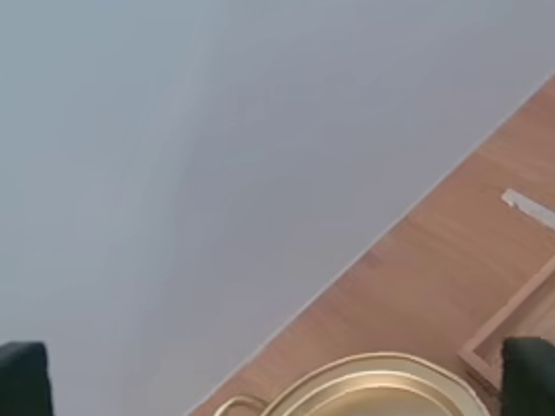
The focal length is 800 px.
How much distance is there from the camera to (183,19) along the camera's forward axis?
1.583 feet

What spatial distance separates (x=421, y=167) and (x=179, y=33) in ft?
0.821

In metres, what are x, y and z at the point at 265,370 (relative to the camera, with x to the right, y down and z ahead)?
(-0.008, 0.125, 0.627)

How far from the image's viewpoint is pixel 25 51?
44.4 cm

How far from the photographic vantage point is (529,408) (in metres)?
0.098

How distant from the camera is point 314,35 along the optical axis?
1.758 feet

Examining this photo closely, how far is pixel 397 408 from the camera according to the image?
18.26 inches

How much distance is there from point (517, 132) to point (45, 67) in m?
0.389

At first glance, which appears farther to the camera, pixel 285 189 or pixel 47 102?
pixel 285 189

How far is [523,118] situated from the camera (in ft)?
2.174

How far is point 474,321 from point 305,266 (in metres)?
0.141

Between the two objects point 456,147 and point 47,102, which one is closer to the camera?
point 47,102

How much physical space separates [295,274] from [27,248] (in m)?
0.211

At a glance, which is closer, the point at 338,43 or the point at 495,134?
the point at 338,43

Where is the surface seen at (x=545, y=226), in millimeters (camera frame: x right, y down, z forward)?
(202, 14, 582)

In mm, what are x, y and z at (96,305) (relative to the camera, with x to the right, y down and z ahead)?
(-119, 64, 547)

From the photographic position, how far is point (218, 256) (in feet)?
1.906

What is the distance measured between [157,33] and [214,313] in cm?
22.3

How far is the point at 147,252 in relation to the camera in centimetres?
54.8

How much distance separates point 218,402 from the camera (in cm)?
62.8
